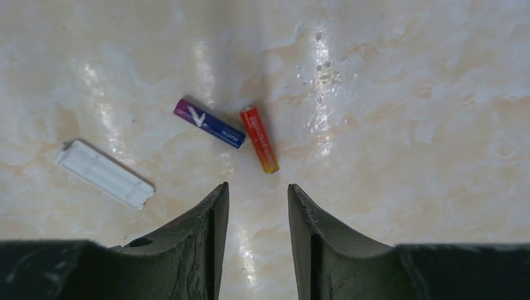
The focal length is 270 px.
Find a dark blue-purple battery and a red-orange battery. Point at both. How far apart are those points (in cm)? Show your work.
Dark blue-purple battery: at (186, 110), depth ~ 15.2 cm
Red-orange battery: at (249, 114), depth ~ 15.4 cm
Gap across the image ~ 3.5 cm
Depth gap = 15.4 - 15.2 = 0.2 cm
Total distance = sqrt(gap across the image**2 + depth gap**2) = sqrt(3.5**2 + 0.2**2) = 3.5 cm
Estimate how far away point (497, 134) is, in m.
0.174
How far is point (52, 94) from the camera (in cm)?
15.3
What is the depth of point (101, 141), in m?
0.167
